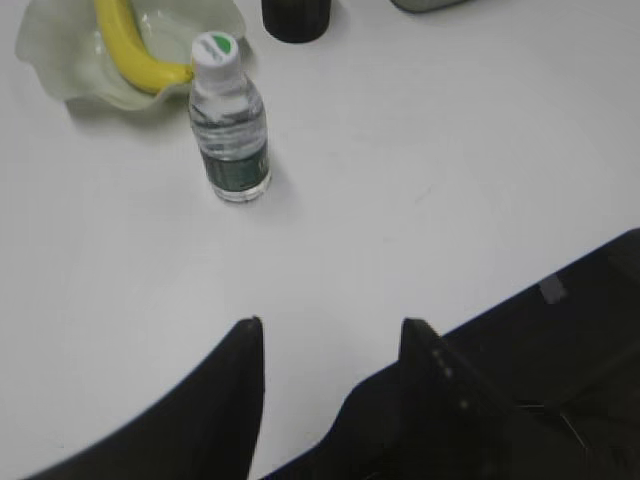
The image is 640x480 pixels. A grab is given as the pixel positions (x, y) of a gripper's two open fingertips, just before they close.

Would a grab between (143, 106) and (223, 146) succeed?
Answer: No

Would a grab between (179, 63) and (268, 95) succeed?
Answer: Yes

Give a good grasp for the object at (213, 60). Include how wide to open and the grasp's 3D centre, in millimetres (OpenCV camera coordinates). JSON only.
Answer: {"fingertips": [[177, 95], [263, 83]], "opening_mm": 59, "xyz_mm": [-69, -92, 342]}

